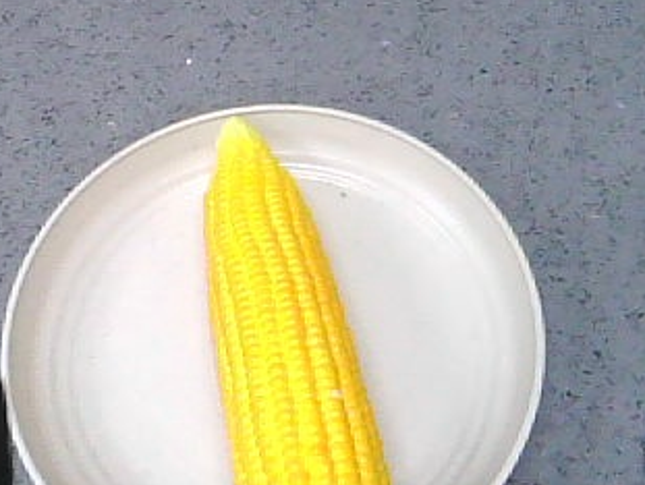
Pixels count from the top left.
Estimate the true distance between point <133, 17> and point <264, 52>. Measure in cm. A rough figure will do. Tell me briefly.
My estimate is 7 cm.

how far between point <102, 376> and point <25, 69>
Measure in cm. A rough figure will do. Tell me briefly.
Around 17 cm, point to point.

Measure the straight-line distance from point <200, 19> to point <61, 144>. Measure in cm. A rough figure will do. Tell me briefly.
Approximately 9 cm.

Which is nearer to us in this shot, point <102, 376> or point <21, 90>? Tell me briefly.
point <102, 376>

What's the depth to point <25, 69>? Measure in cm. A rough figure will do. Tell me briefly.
I'd say 48 cm.

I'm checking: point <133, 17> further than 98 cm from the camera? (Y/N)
N

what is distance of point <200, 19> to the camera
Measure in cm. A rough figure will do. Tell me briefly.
50 cm, roughly.

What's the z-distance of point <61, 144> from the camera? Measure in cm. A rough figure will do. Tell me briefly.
It's 46 cm away.

